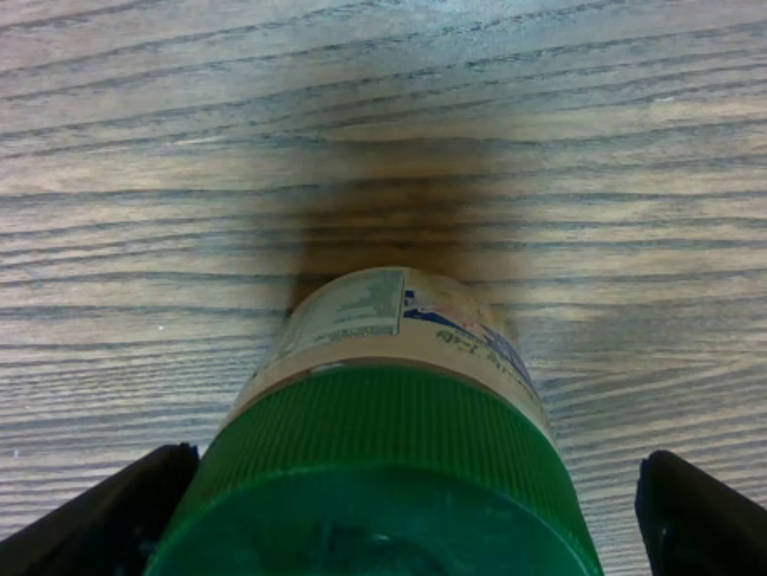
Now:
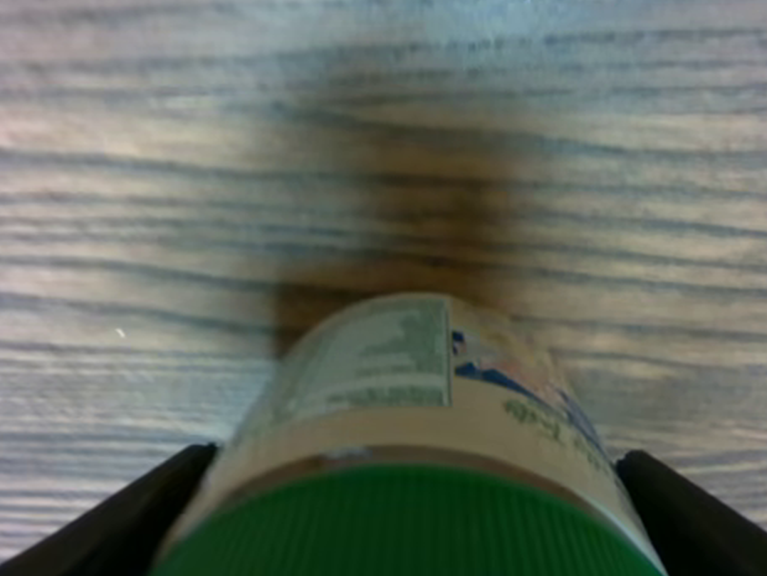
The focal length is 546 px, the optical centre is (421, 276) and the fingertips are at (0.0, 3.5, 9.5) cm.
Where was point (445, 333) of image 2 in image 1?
[400, 291]
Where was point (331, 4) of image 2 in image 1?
[297, 55]
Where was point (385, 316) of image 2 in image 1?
[356, 284]
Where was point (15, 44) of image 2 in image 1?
[58, 110]
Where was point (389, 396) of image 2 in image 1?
[356, 332]
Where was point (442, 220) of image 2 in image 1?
[402, 212]
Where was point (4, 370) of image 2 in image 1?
[72, 368]
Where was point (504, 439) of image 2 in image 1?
[433, 351]
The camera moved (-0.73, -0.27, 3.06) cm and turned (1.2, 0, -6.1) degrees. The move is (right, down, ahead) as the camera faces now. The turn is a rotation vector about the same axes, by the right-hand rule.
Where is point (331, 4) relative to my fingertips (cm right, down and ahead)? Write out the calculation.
Same point in image 1: (297, 55)
Lens distortion: small
Corrected for the turn = (297, 55) rotated by (-1.2, 0, 6.1) degrees = (321, 56)
Parallax in y = 56 - 4 = 52 px
Pixels from centre = 56 - 276 = -220 px
Depth = (focal length · move down - pixels from centre · move ahead) / parallax = (546 · (-0.27) - (-220) · 3.06) / 52 = (-147.42 - (-673.2)) / 52 = 525.78 / 52 = 10.1 cm
Right of the camera = (x - centre x) · depth / focal length = (331 - 421) · 10.1 / 546 = -1.7 cm
Down from the camera = (y - centre y) · depth / focal length = (4 - 276) · 10.1 / 546 = -5.0 cm
From the fingertips = (right, down, depth) - fingertips = (-1.7, -5.0, 10.1) - (0.0, 3.5, 9.5) = (-1.7, -8.5, 0.6) cm
Would the fingertips close on that exact spot? no
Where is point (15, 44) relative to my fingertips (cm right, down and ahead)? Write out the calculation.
Same point in image 1: (58, 110)
Lens distortion: small
Corrected for the turn = (58, 110) rotated by (-1.2, 0, 6.1) degrees = (79, 85)
Parallax in x = 79 - 15 = 64 px
Pixels from centre = 79 - 421 = -342 px
Depth = (focal length · move right - pixels from centre · move ahead) / parallax = (546 · (-0.73) - (-342) · 3.06) / 64 = (-398.58 - (-1046.52)) / 64 = 647.94 / 64 = 10.1 cm
Right of the camera = (x - centre x) · depth / focal length = (15 - 421) · 10.1 / 546 = -7.5 cm
Down from the camera = (y - centre y) · depth / focal length = (44 - 276) · 10.1 / 546 = -4.3 cm
From the fingertips = (right, down, depth) - fingertips = (-7.5, -4.3, 10.1) - (0.0, 3.5, 9.5) = (-7.5, -7.8, 0.6) cm
Would the fingertips close on that exact spot? no
